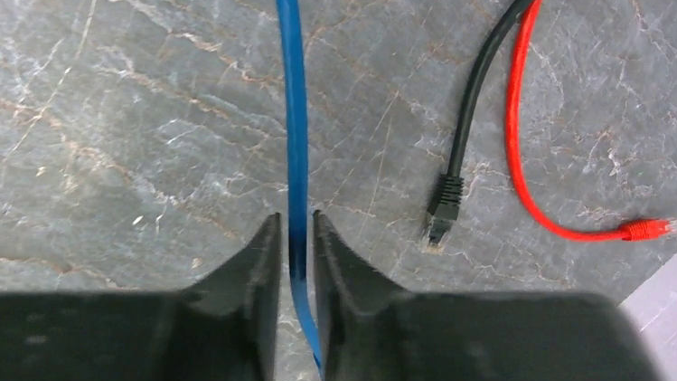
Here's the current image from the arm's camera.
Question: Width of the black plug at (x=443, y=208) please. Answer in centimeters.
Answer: 1.5 cm

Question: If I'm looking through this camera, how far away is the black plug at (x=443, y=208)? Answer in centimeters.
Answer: 19.7 cm

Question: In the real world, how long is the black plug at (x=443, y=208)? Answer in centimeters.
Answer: 3.7 cm

